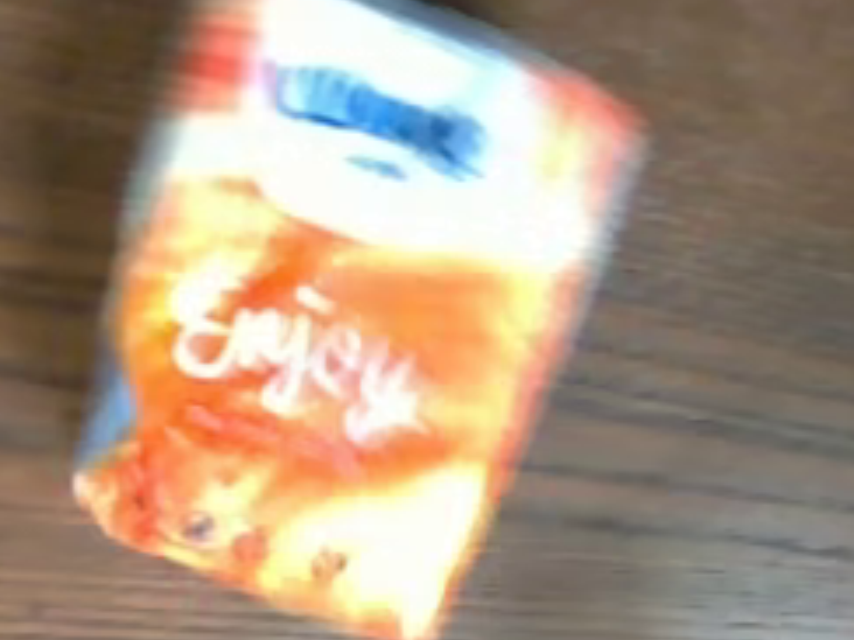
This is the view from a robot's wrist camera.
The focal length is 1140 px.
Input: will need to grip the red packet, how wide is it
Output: About 2.3 inches.
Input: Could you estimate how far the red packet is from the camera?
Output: Somewhere near 5.6 inches.
